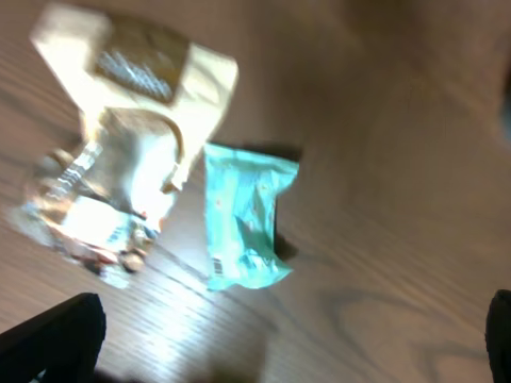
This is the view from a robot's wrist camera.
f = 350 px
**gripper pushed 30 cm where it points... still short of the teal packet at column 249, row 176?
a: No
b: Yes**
a

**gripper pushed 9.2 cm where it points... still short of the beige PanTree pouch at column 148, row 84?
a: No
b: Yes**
b

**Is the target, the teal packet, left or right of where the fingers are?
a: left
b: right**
a

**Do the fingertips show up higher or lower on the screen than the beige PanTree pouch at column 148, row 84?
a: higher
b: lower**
b

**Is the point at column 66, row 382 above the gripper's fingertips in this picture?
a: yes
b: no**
b

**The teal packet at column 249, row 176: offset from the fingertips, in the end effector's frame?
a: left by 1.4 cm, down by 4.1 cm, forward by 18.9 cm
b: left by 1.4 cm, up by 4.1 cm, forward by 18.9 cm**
a

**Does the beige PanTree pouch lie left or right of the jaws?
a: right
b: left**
b

